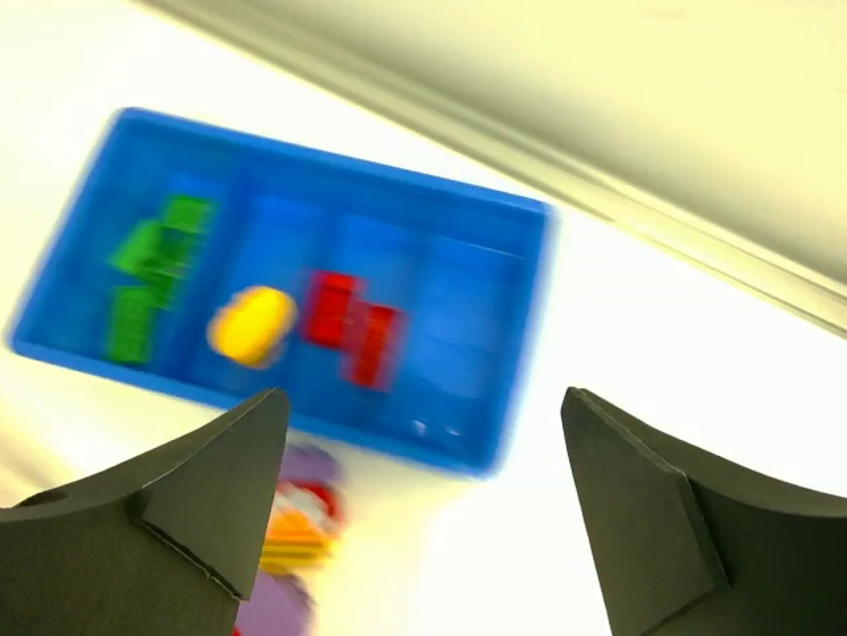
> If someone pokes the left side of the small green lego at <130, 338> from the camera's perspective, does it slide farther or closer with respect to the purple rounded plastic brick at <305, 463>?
Closer.
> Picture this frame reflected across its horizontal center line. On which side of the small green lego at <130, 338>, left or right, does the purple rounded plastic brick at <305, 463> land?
Right.
